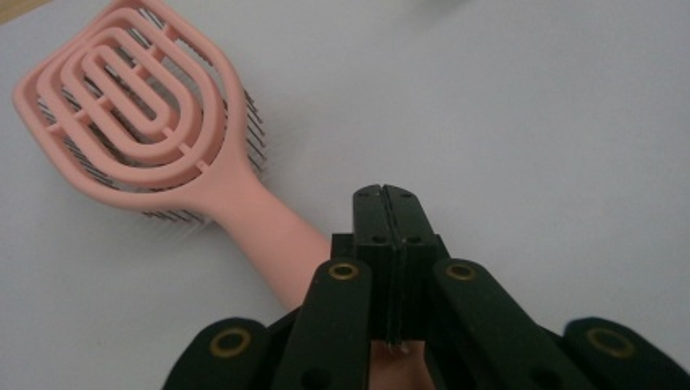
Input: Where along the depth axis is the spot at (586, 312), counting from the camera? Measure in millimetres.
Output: Its depth is about 116 mm.
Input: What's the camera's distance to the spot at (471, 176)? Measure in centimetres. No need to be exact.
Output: About 14 cm from the camera.
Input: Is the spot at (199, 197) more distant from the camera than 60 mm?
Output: yes
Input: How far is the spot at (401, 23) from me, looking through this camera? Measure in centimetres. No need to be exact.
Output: Maybe 19 cm.
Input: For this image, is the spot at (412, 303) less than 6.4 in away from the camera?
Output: yes
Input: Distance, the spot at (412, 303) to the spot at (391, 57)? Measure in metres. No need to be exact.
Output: approx 0.14 m
